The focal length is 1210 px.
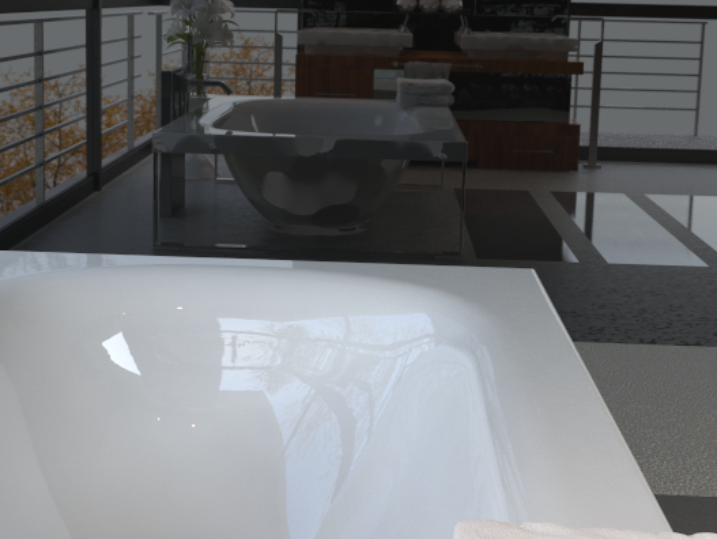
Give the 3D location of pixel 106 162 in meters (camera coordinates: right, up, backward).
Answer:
(-0.82, 0.35, -3.89)

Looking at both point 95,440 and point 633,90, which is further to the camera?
point 633,90

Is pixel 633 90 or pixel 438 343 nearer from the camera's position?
pixel 438 343

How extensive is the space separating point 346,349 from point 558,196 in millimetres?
1560

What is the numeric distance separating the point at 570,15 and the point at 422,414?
186cm

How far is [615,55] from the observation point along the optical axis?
3770mm

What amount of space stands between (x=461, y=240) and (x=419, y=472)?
179 cm

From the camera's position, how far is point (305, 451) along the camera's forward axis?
8.21 ft

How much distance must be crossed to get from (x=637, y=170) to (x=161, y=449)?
1.98 metres

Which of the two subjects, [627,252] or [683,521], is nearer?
[683,521]

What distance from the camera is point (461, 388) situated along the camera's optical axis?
2128 mm

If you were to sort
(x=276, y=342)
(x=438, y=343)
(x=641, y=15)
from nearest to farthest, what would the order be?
(x=438, y=343) < (x=276, y=342) < (x=641, y=15)

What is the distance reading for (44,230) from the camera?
12.9 ft

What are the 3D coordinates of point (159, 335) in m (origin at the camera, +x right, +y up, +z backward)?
(-0.42, -0.14, -2.57)

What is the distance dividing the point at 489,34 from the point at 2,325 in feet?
6.45

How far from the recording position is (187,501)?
2474 millimetres

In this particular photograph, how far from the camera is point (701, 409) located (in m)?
3.38

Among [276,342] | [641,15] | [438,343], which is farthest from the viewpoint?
[641,15]

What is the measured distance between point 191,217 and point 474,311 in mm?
1754

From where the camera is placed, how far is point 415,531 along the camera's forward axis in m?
2.02

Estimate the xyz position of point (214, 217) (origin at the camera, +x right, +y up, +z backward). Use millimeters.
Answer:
(-470, 171, -3917)

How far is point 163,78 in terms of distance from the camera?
12.5ft

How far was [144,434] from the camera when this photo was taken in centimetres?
252
